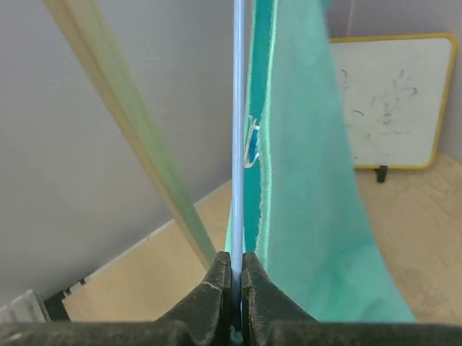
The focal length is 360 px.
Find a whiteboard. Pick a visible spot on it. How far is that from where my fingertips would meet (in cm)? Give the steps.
Where the fingertips would meet: pixel (237, 258), depth ≈ 15.0 cm
Whiteboard: pixel (393, 78), depth ≈ 56.7 cm
Forward = object depth - fingertip depth = 56.7 - 15.0 = 41.7 cm
Right of the fingertips ≈ 24.6 cm
Down from the fingertips ≈ -24.1 cm
Total distance = sqrt(forward^2 + right^2 + down^2) = sqrt(41.7^2 + 24.6^2 + (-24.1)^2) = 54.1 cm
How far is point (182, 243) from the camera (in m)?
0.637
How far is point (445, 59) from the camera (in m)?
0.541
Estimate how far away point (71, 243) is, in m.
0.604
